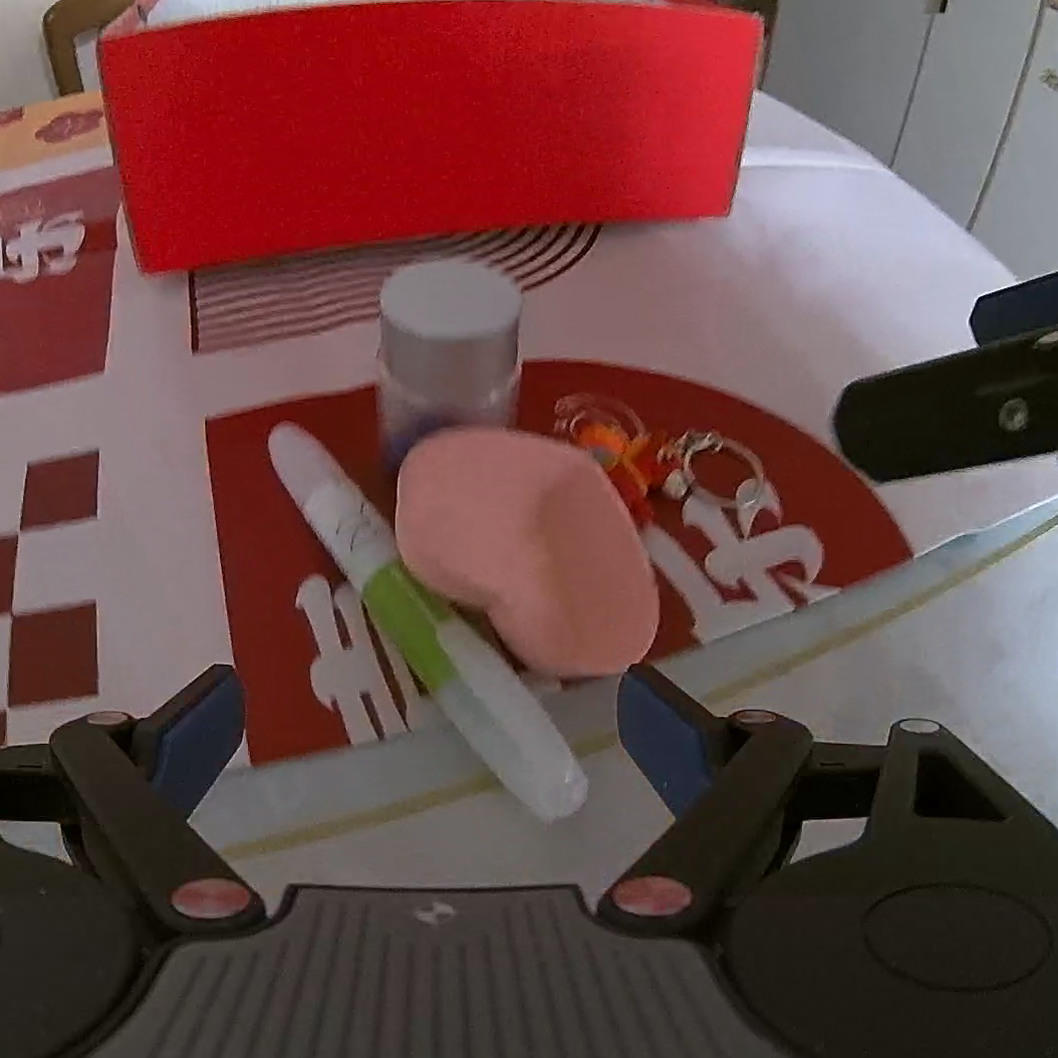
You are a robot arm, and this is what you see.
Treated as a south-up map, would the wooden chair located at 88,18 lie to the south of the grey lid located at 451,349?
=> yes
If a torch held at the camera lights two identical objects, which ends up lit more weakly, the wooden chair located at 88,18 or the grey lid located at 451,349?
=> the wooden chair
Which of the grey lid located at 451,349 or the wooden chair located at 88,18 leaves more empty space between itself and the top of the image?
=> the grey lid
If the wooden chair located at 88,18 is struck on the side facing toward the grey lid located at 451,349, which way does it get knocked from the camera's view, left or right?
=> left
